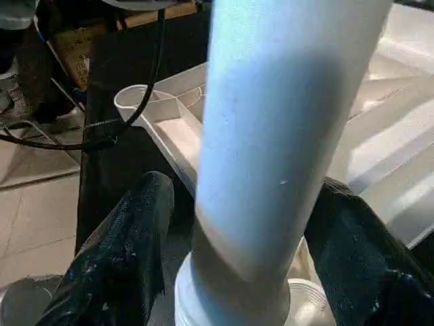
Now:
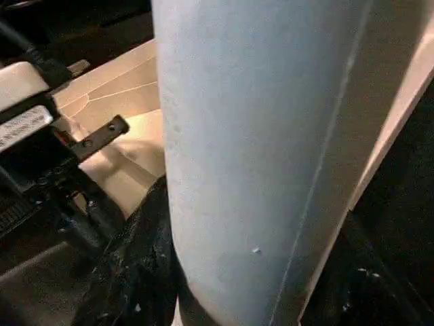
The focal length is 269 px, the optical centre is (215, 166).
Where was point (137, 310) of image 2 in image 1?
on the gripper
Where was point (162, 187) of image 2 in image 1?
on the gripper
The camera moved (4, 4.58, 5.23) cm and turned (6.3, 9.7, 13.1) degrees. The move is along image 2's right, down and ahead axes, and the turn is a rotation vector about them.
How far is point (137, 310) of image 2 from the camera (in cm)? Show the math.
Match in image 1: it moves with the camera, so can't triangulate
Estimated depth ≈ 5.6 cm
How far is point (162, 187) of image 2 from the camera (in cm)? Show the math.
Match in image 1: it moves with the camera, so can't triangulate
Estimated depth ≈ 8.3 cm
